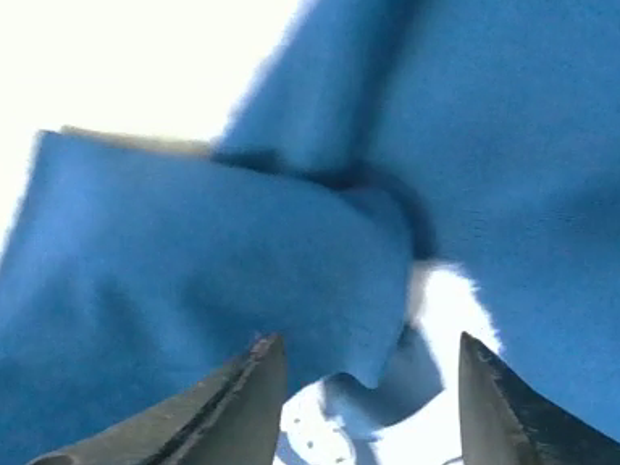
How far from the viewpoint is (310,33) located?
0.185 metres

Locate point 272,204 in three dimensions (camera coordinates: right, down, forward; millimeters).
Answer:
(-12, -9, 209)

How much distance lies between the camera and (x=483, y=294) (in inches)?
7.19

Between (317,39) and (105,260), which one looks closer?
(317,39)

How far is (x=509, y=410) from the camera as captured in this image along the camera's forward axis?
0.092 meters

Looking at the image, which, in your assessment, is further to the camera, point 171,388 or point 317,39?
point 171,388

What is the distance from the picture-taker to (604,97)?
5.36 inches

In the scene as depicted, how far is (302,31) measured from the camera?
0.616 feet

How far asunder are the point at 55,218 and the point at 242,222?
110 mm

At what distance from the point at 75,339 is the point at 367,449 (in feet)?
0.401

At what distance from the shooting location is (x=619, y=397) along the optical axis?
0.165 metres

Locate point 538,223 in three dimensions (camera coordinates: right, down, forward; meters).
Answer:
(0.060, -0.002, 0.160)

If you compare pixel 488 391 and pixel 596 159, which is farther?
pixel 596 159

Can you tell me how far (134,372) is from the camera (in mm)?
242

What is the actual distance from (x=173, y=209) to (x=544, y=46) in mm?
144

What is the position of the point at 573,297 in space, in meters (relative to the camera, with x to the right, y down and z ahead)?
(0.071, 0.017, 0.162)

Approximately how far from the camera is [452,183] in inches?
6.83

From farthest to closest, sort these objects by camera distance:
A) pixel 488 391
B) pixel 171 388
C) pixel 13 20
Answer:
pixel 13 20 > pixel 171 388 > pixel 488 391

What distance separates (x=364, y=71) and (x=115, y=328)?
139 mm

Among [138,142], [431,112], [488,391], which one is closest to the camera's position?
[488,391]

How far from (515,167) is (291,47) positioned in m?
0.077

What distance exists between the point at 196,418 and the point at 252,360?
1.26 inches

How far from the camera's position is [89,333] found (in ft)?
0.814
